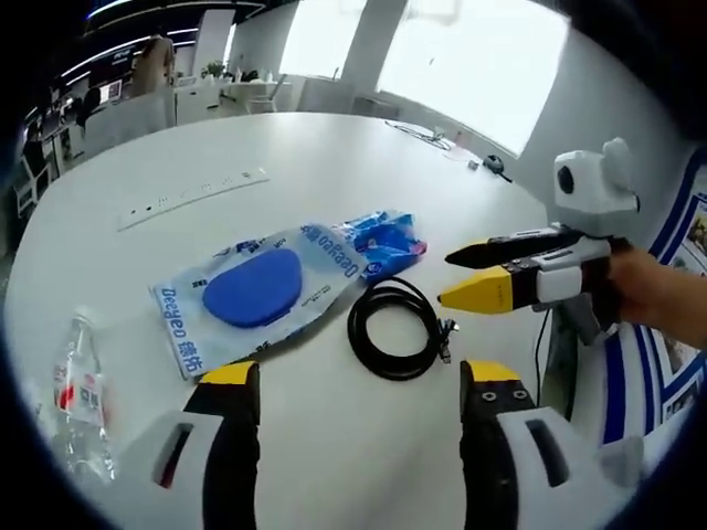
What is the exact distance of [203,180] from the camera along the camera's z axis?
0.343 metres

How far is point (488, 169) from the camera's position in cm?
120.9

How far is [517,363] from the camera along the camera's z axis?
246 millimetres

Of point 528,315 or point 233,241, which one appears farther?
point 528,315

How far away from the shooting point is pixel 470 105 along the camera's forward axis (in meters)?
1.645

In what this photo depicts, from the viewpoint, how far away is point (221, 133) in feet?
1.752

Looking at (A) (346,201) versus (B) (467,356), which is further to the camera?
(A) (346,201)

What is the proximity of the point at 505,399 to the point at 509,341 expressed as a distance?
26.9 cm

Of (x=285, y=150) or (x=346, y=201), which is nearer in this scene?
(x=346, y=201)

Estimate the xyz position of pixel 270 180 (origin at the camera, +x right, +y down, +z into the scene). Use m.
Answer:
(-0.167, -0.153, 0.390)

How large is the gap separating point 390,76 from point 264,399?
2.905m

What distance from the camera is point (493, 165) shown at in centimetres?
118.7

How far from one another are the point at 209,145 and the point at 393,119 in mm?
2164

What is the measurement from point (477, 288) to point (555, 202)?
2.173 metres

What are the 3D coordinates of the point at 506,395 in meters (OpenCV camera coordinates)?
(0.059, 0.053, 0.068)

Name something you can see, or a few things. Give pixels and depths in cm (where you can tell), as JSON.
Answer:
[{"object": "blue tissue pack", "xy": [387, 237], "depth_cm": 33.2}, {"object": "coiled black cable", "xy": [396, 327]}, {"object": "long white power strip", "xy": [194, 194], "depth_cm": 30.8}, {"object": "white round table", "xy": [276, 142], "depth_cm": 54.0}, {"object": "blue oval lid", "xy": [257, 298], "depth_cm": 20.3}, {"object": "clear plastic bottle", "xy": [81, 398]}]

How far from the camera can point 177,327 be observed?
0.504ft

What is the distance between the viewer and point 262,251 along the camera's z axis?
250 millimetres
